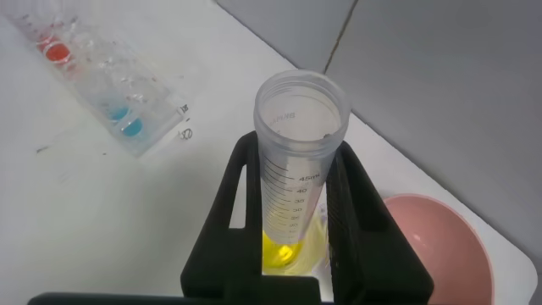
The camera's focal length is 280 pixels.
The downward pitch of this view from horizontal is 70°.
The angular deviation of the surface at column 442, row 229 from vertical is 24°.
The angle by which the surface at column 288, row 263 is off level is 11°.
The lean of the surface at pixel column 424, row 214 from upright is 24°.
